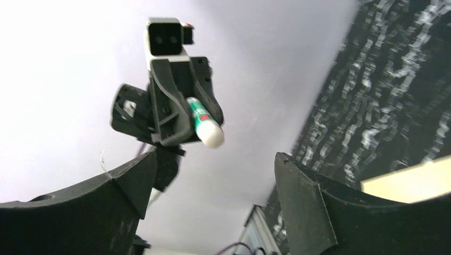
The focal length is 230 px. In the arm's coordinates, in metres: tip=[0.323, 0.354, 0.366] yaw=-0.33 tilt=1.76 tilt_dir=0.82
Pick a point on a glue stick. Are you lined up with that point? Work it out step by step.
Glue stick: at (207, 128)
Going straight down, the gripper lands: right of the image
Offset right in the image ≈ 0.002 m
Offset up in the image ≈ 0.034 m
Image right, in the arm's axes = (cos(yaw), sin(yaw)) = (cos(-0.33), sin(-0.33)) = (0.946, -0.324)
Image up, in the arm's axes = (-sin(yaw), cos(yaw)) = (0.324, 0.946)
Move = offset right × image right + offset up × image up = 0.002 × (0.946, -0.324) + 0.034 × (0.324, 0.946) = (0.013, 0.032) m
Target = tip + move = (0.323, 0.354) + (0.013, 0.032) = (0.336, 0.386) m
Length of the move = √(0.013² + 0.032²) = 0.035 m
Lined up (within 0.02 m)? 0.035 ≥ 0.02, so no
